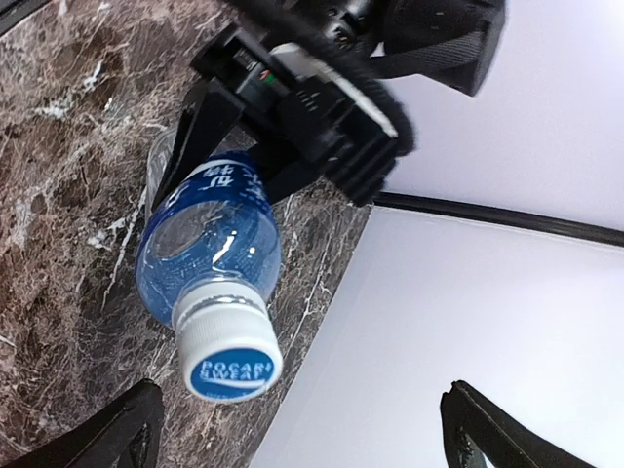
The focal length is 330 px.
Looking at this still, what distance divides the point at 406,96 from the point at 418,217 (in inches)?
13.09

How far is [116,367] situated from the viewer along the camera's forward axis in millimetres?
301

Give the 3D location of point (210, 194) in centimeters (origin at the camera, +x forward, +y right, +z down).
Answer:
(12.3, -3.5, -1.5)

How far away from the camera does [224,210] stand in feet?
0.389

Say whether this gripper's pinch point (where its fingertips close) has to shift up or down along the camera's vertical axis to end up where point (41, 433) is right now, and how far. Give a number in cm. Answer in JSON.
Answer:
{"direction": "down", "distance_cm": 14.6}

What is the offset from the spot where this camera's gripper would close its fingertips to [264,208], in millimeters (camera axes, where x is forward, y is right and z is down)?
(37, -15, -62)

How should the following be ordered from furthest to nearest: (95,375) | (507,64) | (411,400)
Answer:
(411,400) → (507,64) → (95,375)

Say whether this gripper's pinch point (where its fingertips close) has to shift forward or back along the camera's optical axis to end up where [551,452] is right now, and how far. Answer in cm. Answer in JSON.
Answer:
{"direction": "back", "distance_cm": 4.5}

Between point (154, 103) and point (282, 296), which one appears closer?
point (154, 103)

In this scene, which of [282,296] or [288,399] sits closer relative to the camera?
[282,296]

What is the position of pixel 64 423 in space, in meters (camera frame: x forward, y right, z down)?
(0.245, -0.245, 0.194)

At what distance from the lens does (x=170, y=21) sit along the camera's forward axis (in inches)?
11.06

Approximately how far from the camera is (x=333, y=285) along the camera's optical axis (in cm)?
72.7

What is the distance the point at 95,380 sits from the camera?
27.8 centimetres

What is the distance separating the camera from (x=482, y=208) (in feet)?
2.454

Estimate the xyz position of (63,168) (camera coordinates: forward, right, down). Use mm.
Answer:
(230, -202, -57)

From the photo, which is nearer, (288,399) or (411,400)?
(411,400)

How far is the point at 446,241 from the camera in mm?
760

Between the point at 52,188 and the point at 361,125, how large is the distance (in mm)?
262

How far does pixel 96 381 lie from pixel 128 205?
0.188 meters

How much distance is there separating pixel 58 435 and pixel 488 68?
476 millimetres

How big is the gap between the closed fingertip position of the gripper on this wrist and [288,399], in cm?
63.7

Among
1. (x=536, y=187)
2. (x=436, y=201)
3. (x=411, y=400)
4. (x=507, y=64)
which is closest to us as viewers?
(x=507, y=64)

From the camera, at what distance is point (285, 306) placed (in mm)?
569

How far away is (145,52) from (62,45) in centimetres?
8.7

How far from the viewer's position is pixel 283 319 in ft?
1.879

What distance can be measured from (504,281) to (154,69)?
748 millimetres
